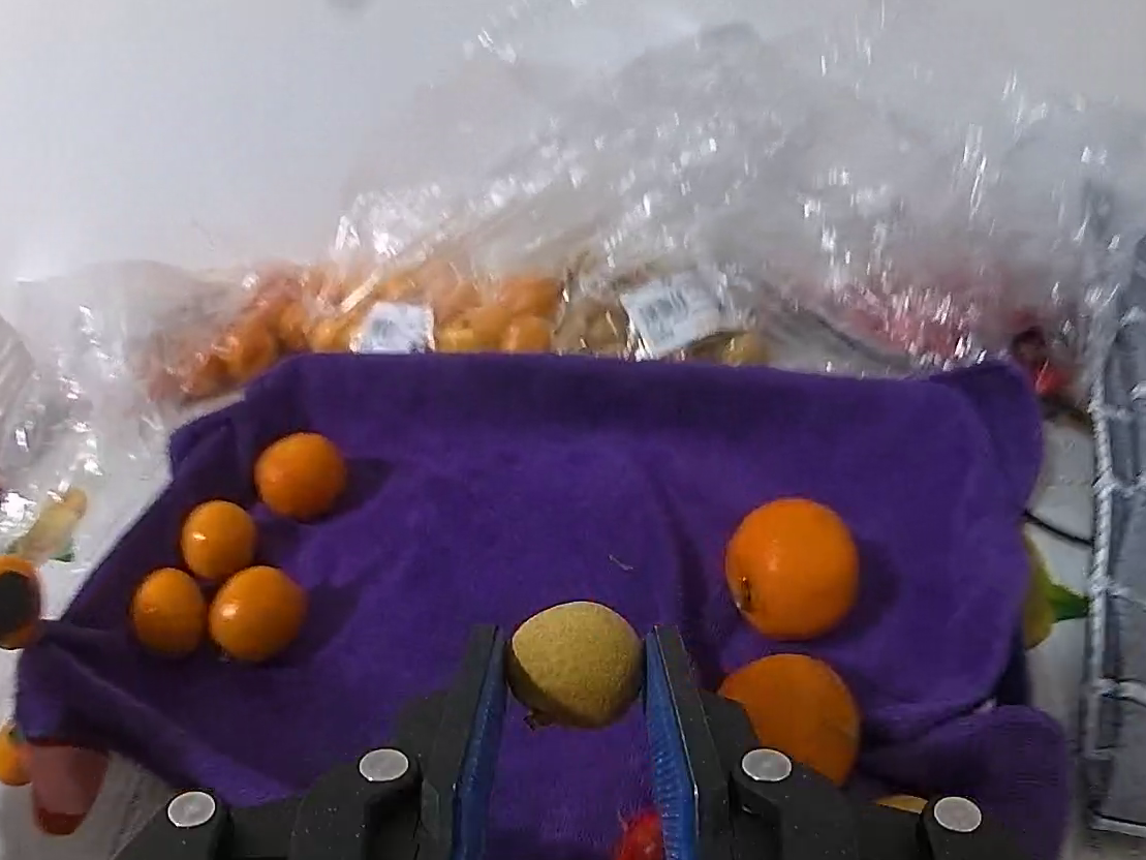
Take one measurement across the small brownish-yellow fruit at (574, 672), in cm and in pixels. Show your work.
Actual size ≈ 2.3 cm
Endpoints: (574, 602), (574, 727)
Size in the image = 727 - 602 = 125 px
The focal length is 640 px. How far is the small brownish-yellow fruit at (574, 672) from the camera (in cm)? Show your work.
Depth = focal length * actual size / size in the image = 640 * 2.3 / 125 = 11.8 cm
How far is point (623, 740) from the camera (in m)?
0.171
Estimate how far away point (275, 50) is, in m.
0.343
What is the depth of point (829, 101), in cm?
23.9
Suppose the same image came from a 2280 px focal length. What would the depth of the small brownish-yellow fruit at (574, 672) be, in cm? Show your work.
Depth = focal length * actual size / size in the image = 2280 * 2.3 / 125 = 42.0 cm
